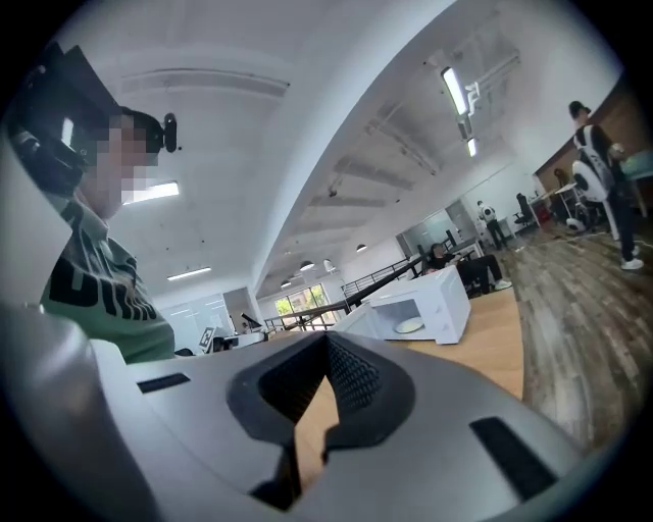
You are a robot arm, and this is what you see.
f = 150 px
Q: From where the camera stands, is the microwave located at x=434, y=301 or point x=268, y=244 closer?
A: microwave located at x=434, y=301
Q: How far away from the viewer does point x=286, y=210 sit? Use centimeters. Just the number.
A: 180.6
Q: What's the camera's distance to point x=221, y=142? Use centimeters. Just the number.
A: 170.0
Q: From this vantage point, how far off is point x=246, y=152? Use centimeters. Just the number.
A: 207.3
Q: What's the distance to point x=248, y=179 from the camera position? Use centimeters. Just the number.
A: 263.6
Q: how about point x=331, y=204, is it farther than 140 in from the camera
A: Yep.
